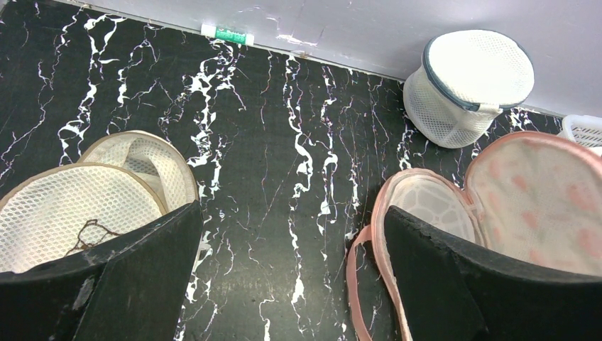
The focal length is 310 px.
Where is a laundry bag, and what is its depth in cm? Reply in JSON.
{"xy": [471, 82], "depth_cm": 42.4}
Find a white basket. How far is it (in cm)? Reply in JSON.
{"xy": [582, 127], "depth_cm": 50.0}
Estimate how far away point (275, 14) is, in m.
0.463
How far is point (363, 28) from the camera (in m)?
0.486
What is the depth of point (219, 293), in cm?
32.8
